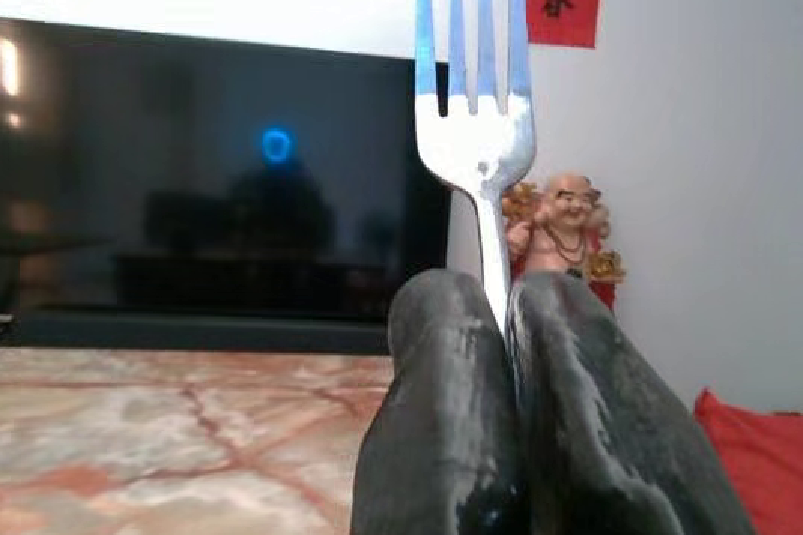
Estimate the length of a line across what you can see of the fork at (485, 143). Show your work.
True size ~ 2.3 cm
Endpoints: (418, 143), (534, 143)
Size in pixels = 534 - 418 = 116 px
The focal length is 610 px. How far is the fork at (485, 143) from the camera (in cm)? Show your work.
Distance from the camera = focal length * true size / size in pixels = 610 * 2.3 / 116 = 12.1 cm
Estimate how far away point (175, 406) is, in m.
0.61
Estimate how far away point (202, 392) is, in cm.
66.3
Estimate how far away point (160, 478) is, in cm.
46.1
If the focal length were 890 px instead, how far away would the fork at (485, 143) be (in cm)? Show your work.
Distance from the camera = focal length * true size / size in pixels = 890 * 2.3 / 116 = 17.6 cm
